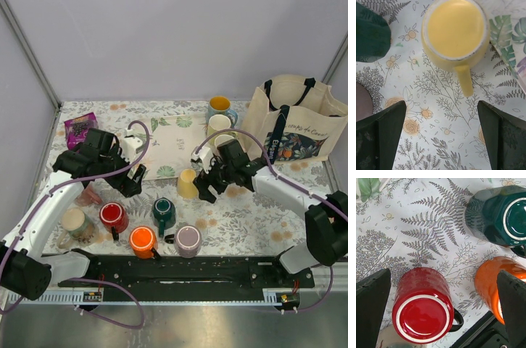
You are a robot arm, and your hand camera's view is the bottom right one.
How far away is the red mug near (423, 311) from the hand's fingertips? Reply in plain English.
Distance is 12.4 centimetres.
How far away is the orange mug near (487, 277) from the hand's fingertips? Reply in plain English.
Distance is 16.7 centimetres.
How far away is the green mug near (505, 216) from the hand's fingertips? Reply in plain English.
Distance is 10.7 centimetres.
